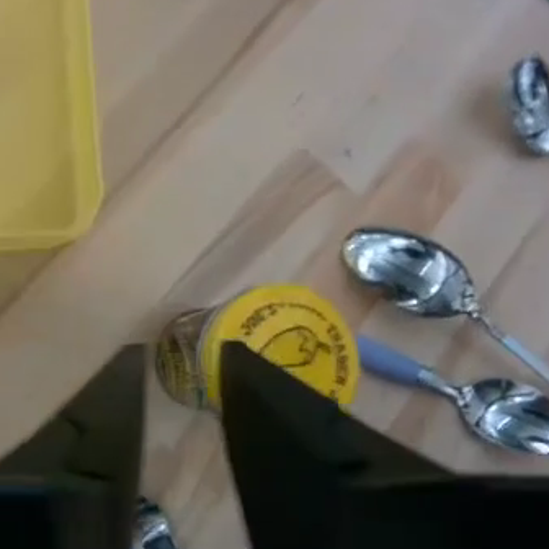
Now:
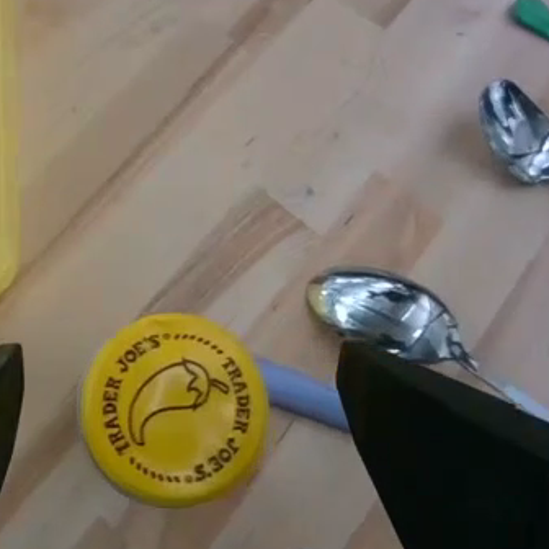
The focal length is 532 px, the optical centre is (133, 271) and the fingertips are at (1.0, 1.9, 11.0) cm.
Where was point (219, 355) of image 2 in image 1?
[324, 321]
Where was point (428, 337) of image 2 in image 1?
[445, 291]
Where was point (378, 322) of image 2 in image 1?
[397, 274]
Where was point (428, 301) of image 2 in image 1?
[445, 258]
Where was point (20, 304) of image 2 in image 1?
[84, 251]
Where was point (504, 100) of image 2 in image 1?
[532, 84]
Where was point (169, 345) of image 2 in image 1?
[283, 313]
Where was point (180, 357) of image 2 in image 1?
[293, 323]
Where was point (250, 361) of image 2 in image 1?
[346, 327]
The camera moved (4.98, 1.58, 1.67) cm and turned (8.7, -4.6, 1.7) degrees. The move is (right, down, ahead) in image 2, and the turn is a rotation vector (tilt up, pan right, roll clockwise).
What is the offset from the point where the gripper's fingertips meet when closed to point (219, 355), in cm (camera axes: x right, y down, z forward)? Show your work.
Match in image 1: (324, 321)
Lens distortion: small
With the camera's turn undone = (324, 321) rotated by (-8.7, 4.6, -1.7) degrees = (382, 401)
Parallax in x = 382 − 219 = 163 px
Pixels from centre = 382 − 133 = 249 px
Depth = (focal length × move right − pixels from centre × move ahead) / parallax = (532 × 4.98 − 249 × 1.67) / 163 = (2649.36 − 415.83) / 163 = 2233.53 / 163 = 13.7 cm
Right of the camera = (x − centre x) × depth / focal length = (219 − 133) × 13.7 / 532 = 2.2 cm
Down from the camera = (y − centre y) × depth / focal length = (355 − 271) × 13.7 / 532 = 2.2 cm
From the fingertips = (right, down, depth) − fingertips = (2.2, 2.2, 13.7) − (1.0, 1.9, 11.0) = (1.2, 0.3, 2.7) cm
Is that point where the fingertips would close? no
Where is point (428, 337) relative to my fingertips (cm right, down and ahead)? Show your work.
Match in image 1: (445, 291)
Lens distortion: small
With the camera's turn undone = (445, 291) rotated by (-8.7, 4.6, -1.7) degrees = (513, 366)
Parallax in x = 513 − 428 = 85 px
Pixels from centre = 513 − 133 = 380 px
Depth = (focal length × move right − pixels from centre × move ahead) / parallax = (532 × 4.98 − 380 × 1.67) / 85 = (2649.36 − 634.6) / 85 = 2014.76 / 85 = 23.7 cm
Right of the camera = (x − centre x) × depth / focal length = (428 − 133) × 23.7 / 532 = 13.1 cm
Down from the camera = (y − centre y) × depth / focal length = (337 − 271) × 23.7 / 532 = 2.9 cm
From the fingertips = (right, down, depth) − fingertips = (13.1, 2.9, 23.7) − (1.0, 1.9, 11.0) = (12.1, 1.0, 12.7) cm
Is that point where the fingertips would close? no
